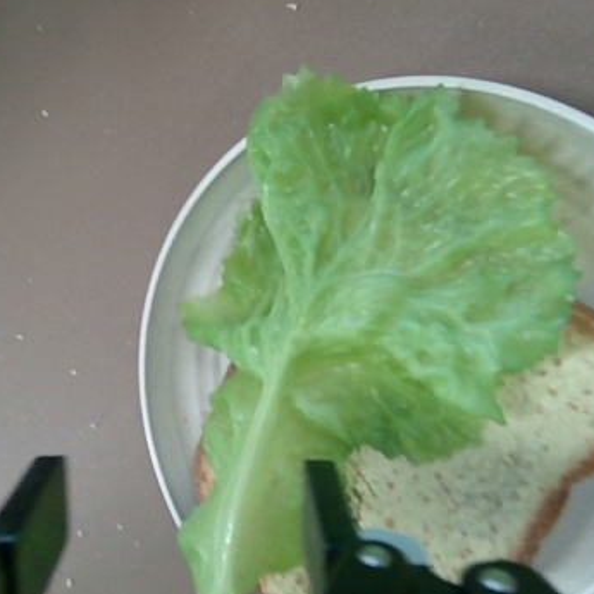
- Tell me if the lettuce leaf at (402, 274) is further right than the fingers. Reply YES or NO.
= YES
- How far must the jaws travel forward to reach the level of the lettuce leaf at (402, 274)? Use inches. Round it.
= 1
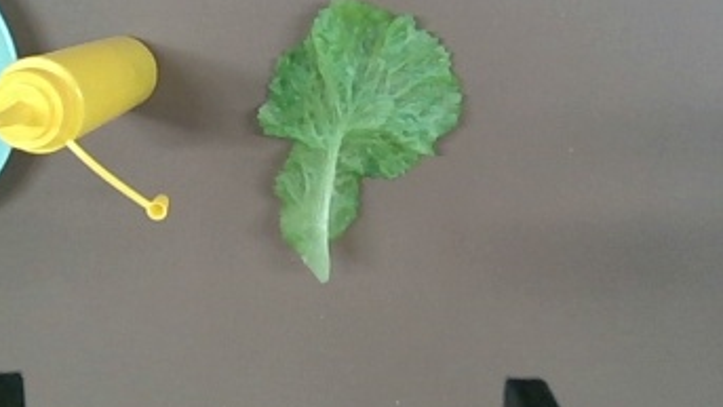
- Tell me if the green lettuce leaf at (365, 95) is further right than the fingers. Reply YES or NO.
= YES
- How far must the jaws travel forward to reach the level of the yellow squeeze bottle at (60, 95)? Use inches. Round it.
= 9
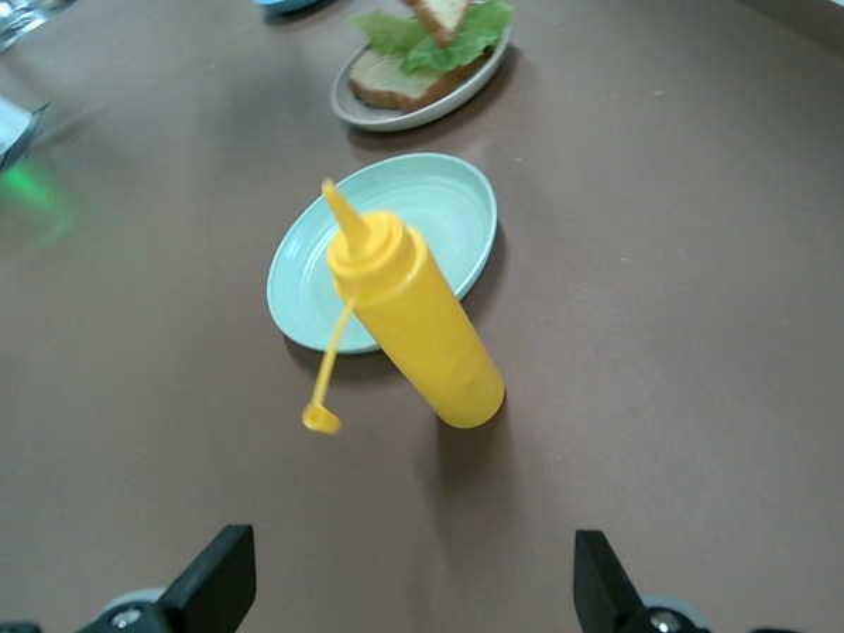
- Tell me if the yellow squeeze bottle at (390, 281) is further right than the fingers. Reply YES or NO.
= NO
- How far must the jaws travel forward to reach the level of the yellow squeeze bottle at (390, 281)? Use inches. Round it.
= 3
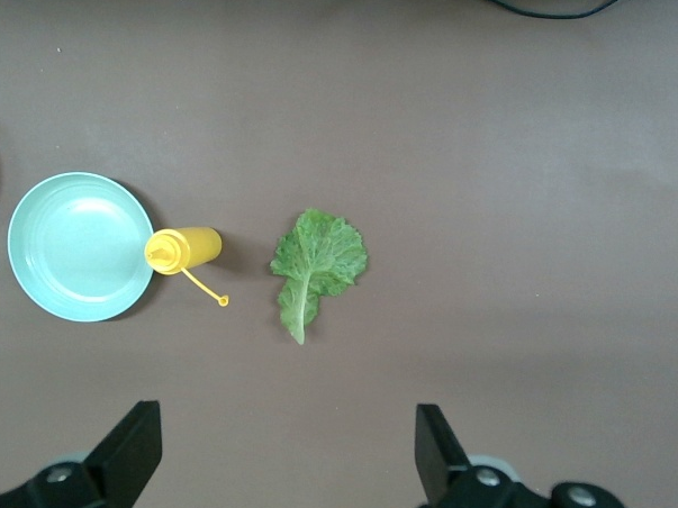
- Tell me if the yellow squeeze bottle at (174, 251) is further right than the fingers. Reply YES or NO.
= NO
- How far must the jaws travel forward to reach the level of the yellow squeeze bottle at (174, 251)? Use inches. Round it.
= 11
